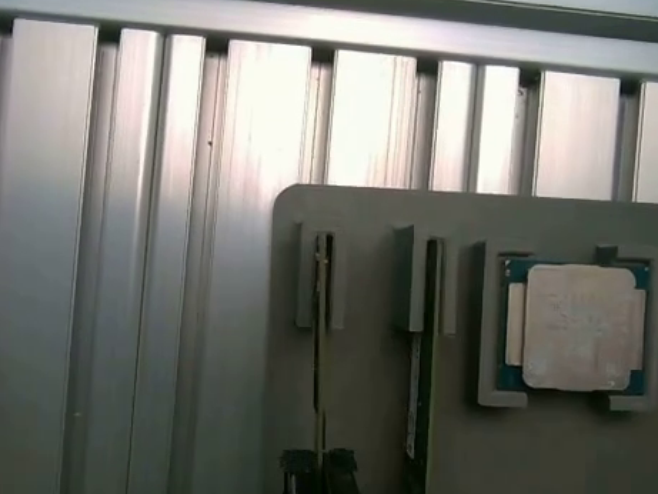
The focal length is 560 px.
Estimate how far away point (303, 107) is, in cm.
21.1
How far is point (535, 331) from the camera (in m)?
0.192
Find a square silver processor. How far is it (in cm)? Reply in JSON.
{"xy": [578, 331], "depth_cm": 19.2}
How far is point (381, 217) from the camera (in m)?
0.205
